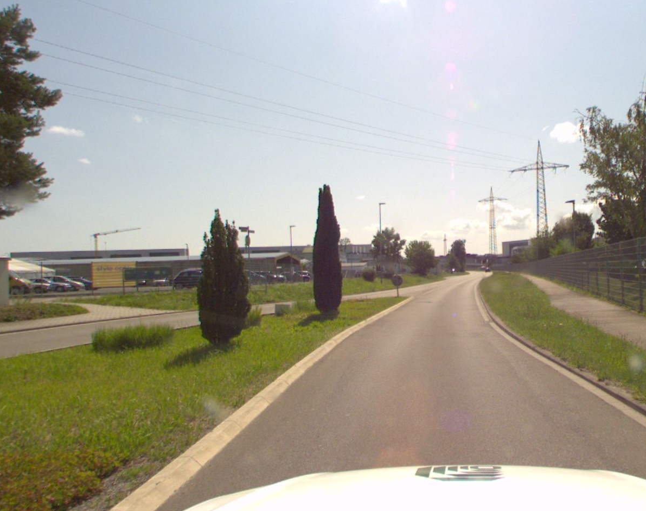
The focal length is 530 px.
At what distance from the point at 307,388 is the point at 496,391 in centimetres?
253

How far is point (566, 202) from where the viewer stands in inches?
1110

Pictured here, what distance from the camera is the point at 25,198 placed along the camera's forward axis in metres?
19.2

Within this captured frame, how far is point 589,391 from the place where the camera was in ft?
19.3

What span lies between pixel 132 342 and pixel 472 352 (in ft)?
21.6

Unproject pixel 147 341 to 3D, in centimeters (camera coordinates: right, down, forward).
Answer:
(-327, 169, 1158)

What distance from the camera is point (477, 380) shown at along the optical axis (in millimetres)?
6952

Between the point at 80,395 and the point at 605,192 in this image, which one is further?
the point at 605,192

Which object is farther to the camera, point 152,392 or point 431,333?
point 431,333

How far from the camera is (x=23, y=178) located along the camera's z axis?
18.4 m

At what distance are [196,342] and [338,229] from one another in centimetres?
698

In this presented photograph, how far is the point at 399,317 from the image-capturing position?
55.6ft

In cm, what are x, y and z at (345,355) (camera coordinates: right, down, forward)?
(51, 182, 978)

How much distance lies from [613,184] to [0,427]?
25.2 metres

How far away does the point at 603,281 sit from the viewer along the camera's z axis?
1856 centimetres

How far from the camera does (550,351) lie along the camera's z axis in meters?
8.34

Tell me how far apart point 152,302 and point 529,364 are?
64.9 feet

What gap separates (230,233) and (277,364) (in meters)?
3.32

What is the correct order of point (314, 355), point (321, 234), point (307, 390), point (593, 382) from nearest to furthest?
point (593, 382) → point (307, 390) → point (314, 355) → point (321, 234)

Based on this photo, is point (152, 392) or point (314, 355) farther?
point (314, 355)

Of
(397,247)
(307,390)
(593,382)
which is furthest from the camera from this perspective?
(397,247)

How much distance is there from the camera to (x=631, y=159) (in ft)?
69.7

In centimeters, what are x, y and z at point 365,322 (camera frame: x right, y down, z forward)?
(134, 188, 1517)
